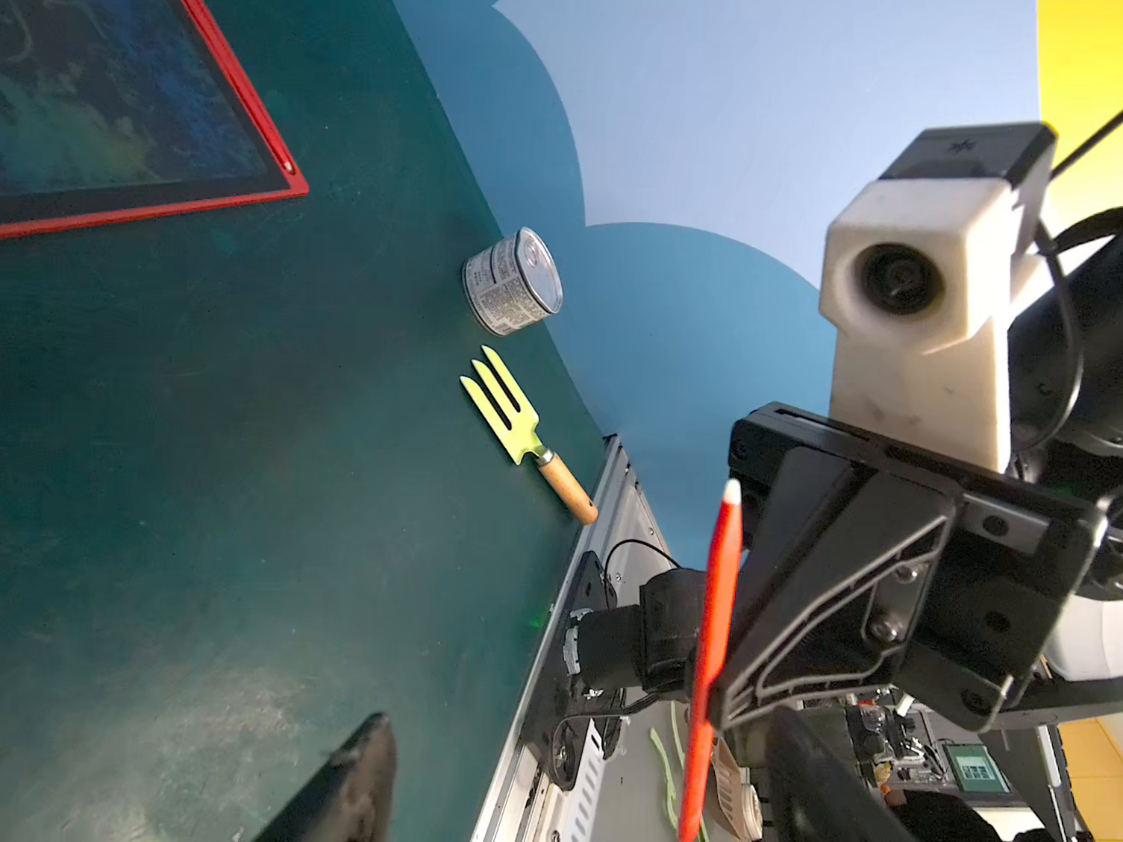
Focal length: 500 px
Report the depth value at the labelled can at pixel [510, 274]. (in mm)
418 millimetres
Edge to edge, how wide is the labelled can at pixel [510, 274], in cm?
8.5 centimetres
